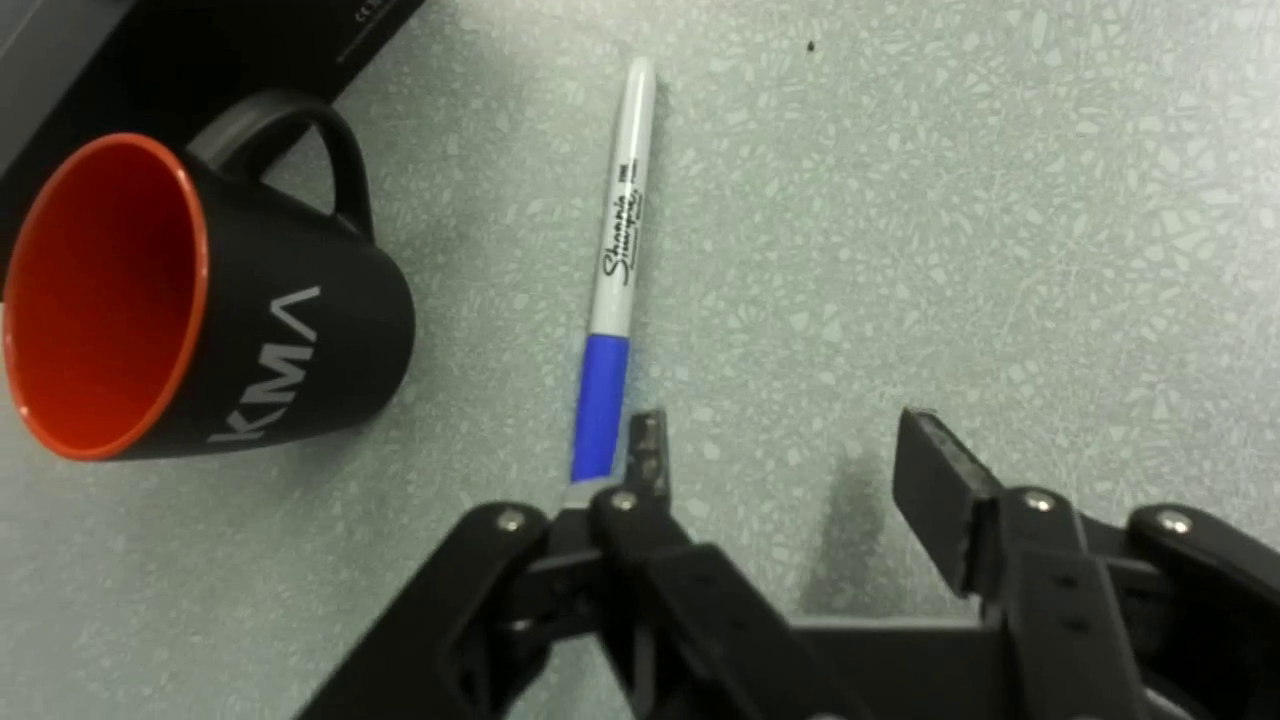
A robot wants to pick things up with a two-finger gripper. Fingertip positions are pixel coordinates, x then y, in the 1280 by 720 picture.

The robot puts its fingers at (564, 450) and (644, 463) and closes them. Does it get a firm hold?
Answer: No

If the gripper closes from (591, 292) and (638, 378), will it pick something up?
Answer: No

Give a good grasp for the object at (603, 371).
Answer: [[569, 334], [662, 335]]

